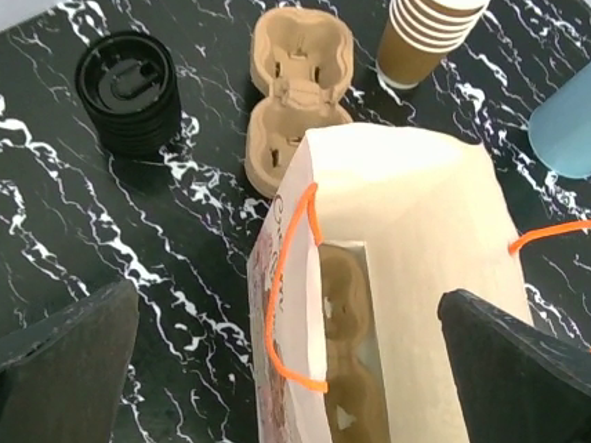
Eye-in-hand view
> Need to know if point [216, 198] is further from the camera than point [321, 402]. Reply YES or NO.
YES
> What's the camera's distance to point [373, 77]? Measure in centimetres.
About 64.9 cm
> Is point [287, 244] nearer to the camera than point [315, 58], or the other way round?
Point [287, 244]
